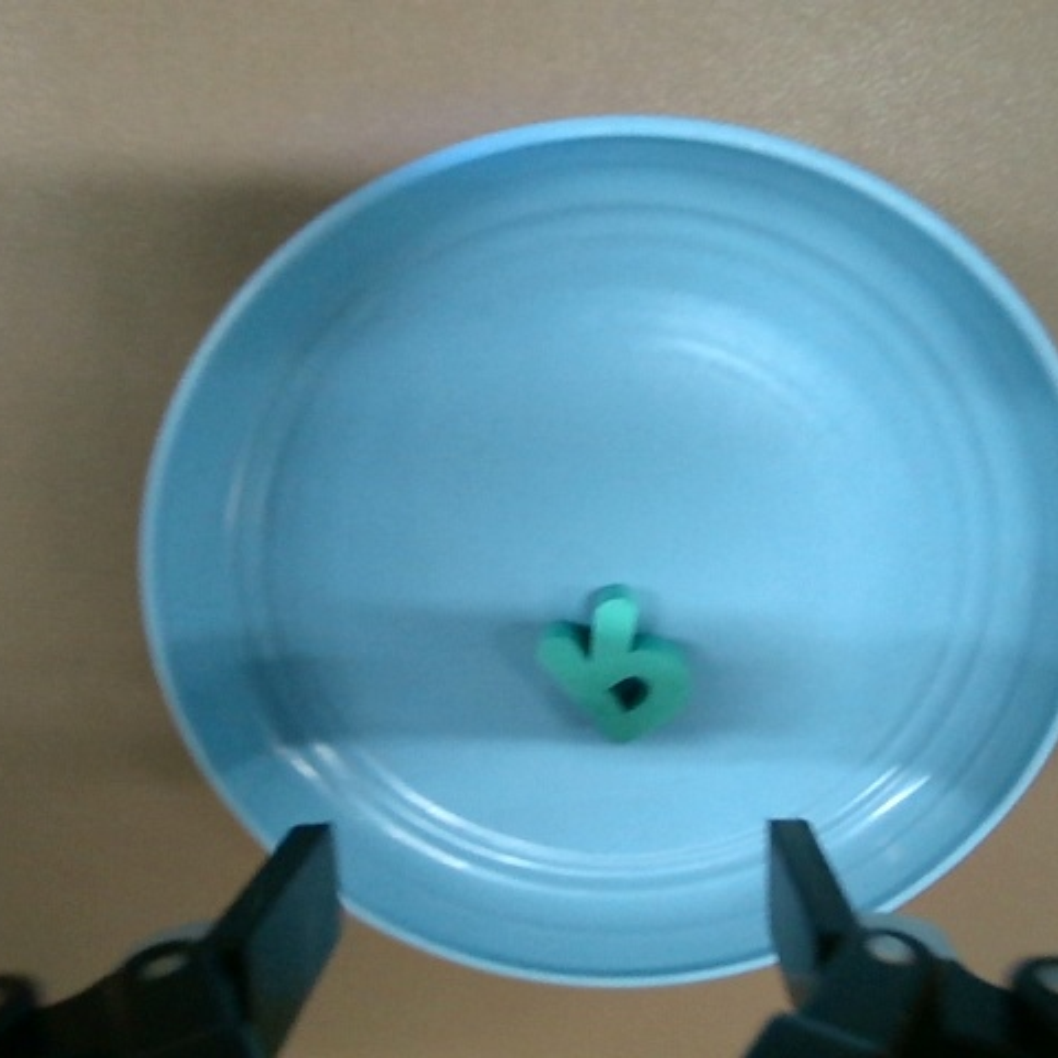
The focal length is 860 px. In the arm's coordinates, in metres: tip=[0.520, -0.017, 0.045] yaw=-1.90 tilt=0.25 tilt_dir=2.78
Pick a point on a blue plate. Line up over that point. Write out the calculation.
Blue plate: pixel (679, 362)
Going straight down, the gripper lands at: (563, 712)
Offset right in the picture ≈ 0.026 m
Offset up in the picture ≈ 0.084 m
Picture right, in the arm's axes = (cos(yaw), sin(yaw)) = (cos(-1.90), sin(-1.90)) = (-0.323, -0.946)
Picture up, in the arm's axes = (-sin(yaw), cos(yaw)) = (0.946, -0.323)
Move = offset right × picture right + offset up × picture up = 0.026 × (-0.323, -0.946) + 0.084 × (0.946, -0.323) = (0.071, -0.052) m
Target = tip + move = (0.520, -0.017) + (0.071, -0.052) = (0.591, -0.069) m
Distance to move = √(0.071² + (-0.052)²) = 0.088 m
Already lined up (within 0.02 m)? 0.088 ≥ 0.02, so no
